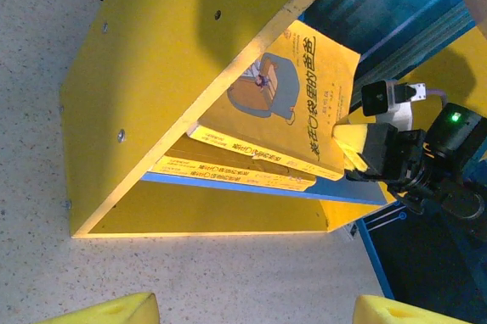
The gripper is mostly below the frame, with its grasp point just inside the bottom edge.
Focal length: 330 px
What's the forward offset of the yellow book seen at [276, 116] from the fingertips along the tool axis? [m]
0.230 meters
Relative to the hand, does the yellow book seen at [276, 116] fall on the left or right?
Right
